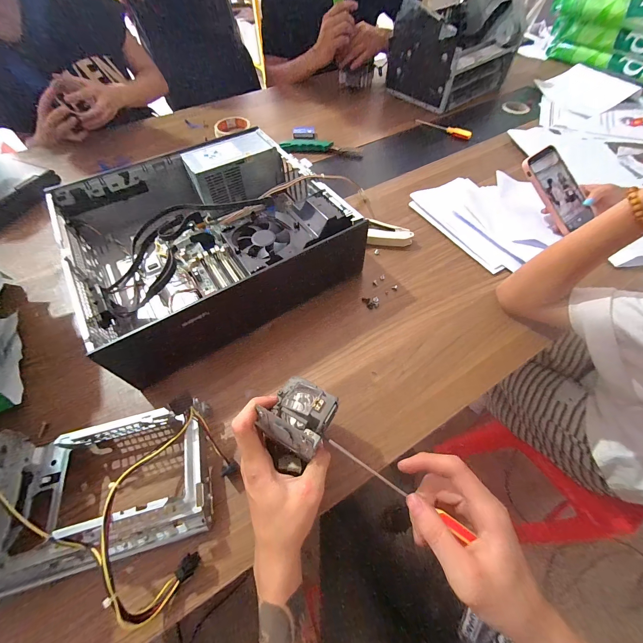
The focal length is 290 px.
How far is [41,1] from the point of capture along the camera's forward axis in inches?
28.38

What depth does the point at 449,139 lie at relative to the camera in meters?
0.747

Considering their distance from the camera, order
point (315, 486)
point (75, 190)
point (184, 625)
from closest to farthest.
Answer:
point (315, 486) → point (75, 190) → point (184, 625)

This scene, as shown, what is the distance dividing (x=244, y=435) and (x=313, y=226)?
301mm

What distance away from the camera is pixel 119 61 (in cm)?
87.3

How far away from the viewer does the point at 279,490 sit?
253 mm

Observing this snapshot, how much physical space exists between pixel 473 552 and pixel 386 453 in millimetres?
127

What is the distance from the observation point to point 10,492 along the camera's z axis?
0.286 m

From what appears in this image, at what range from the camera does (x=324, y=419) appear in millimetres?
265

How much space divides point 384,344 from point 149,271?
1.301ft

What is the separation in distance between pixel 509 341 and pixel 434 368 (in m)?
0.119

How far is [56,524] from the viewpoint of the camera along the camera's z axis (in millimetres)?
281

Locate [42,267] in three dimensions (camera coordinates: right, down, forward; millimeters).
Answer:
(-458, -89, 478)

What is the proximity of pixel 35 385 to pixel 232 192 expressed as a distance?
407mm

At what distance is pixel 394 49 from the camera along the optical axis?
0.808 meters

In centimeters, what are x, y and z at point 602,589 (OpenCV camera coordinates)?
(79.6, 75.9, 82.5)

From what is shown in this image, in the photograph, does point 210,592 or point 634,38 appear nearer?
point 210,592

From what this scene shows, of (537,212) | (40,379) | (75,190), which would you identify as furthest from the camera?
(537,212)

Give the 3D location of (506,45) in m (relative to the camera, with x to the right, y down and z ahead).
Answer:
(0.539, -0.804, 0.847)

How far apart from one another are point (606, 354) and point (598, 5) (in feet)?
4.135

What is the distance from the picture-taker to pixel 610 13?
35.03 inches

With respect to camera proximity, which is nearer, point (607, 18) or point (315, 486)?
point (315, 486)

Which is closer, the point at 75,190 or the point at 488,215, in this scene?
the point at 75,190
